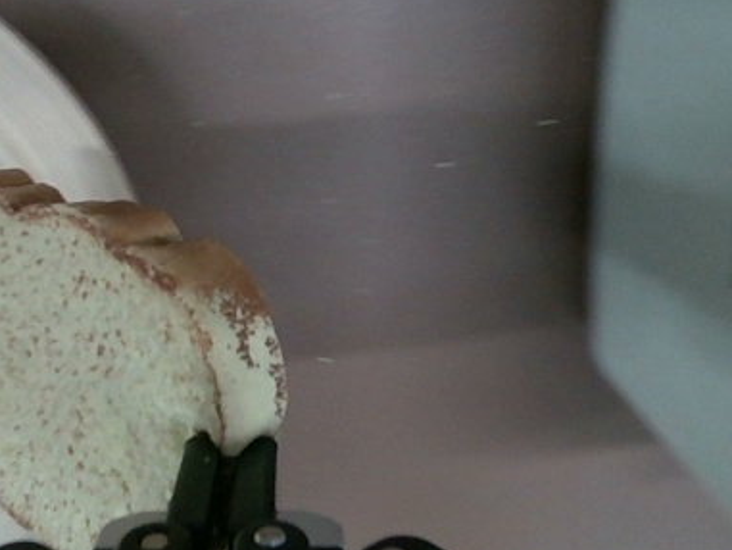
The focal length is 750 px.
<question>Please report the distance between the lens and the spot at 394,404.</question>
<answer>37.8 centimetres</answer>
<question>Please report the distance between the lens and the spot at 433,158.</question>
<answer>33.2 centimetres</answer>
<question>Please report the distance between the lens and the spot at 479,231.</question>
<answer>34.9 centimetres</answer>
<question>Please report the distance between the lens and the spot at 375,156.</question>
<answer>32.7 centimetres</answer>
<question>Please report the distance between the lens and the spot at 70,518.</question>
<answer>19.3 centimetres</answer>
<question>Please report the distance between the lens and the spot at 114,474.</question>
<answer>17.6 centimetres</answer>
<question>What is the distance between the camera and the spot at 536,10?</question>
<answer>31.4 centimetres</answer>
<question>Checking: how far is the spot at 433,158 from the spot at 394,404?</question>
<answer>12.5 centimetres</answer>
